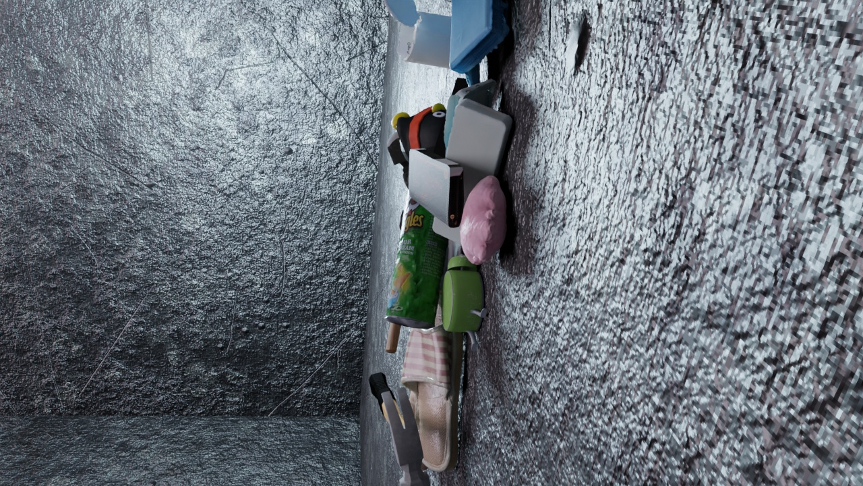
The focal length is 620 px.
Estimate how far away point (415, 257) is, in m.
0.832
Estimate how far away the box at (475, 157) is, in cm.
77.7
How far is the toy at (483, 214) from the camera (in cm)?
68.8
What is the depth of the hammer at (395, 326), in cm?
121.6
